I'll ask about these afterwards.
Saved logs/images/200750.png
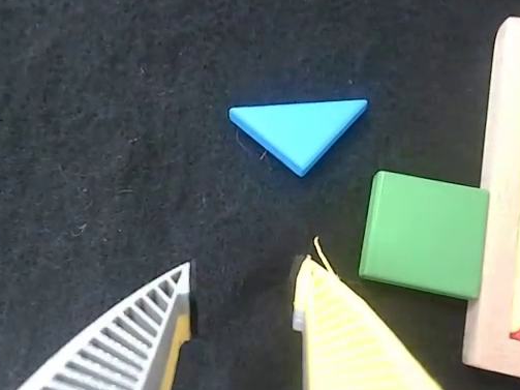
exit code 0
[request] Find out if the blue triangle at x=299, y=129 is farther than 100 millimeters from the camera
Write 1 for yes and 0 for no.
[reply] 1
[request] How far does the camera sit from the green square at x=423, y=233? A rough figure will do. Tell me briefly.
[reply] About 152 millimeters from the camera.
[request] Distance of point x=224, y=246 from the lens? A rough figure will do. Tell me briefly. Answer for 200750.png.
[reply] About 161 millimeters.
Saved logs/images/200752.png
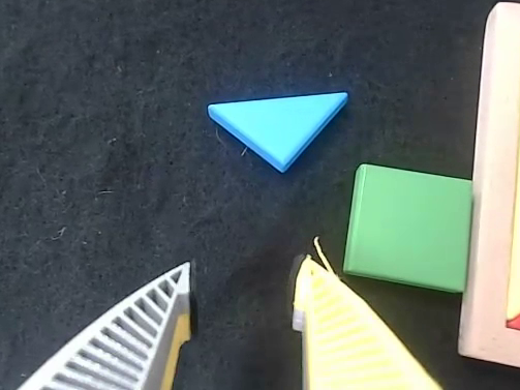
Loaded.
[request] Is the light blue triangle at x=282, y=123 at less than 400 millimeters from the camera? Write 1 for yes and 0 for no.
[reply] 1
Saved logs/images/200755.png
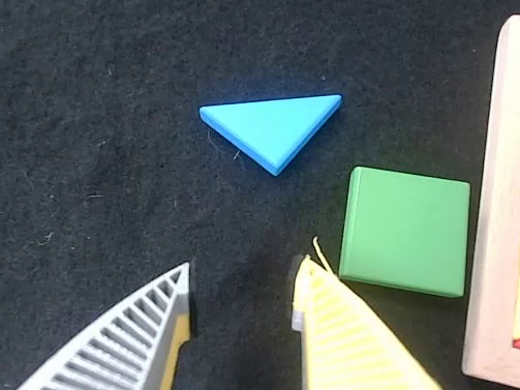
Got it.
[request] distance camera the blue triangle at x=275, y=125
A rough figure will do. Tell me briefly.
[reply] Estimated at 158 millimeters.
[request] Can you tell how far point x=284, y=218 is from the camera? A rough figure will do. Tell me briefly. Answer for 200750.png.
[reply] Its depth is about 164 millimeters.
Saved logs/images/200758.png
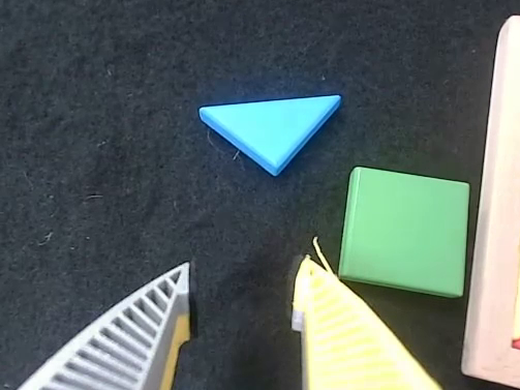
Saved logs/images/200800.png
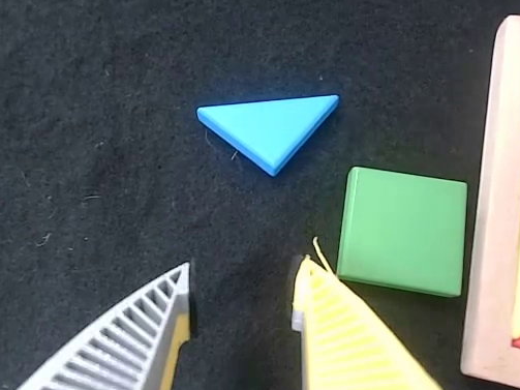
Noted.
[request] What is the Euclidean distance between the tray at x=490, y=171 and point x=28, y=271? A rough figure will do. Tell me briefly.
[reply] approx 152 millimeters
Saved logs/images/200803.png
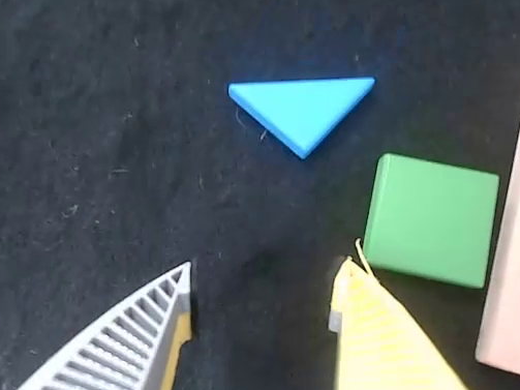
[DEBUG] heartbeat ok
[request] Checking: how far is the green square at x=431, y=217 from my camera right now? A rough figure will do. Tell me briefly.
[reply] I'd estimate 147 millimeters.
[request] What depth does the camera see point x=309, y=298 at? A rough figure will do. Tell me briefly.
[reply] The depth is 152 millimeters.
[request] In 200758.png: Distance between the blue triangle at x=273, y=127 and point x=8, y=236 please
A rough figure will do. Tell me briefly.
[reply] Roughly 98 millimeters in a straight line.
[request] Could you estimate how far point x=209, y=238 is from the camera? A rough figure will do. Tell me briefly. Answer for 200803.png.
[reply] Roughly 155 millimeters.
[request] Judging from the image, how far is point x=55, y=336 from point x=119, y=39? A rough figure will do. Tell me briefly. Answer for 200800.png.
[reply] About 109 millimeters apart.
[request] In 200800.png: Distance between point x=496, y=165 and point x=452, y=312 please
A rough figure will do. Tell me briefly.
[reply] The distance is about 47 millimeters.
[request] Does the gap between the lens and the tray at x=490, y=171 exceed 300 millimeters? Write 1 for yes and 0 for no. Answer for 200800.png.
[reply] 0
